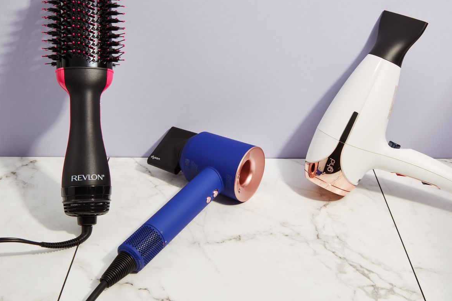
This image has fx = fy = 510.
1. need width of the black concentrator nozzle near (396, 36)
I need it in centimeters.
8
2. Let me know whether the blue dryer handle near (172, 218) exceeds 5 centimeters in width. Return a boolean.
false
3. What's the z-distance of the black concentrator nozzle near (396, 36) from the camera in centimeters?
77
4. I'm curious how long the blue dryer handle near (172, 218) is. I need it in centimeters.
15
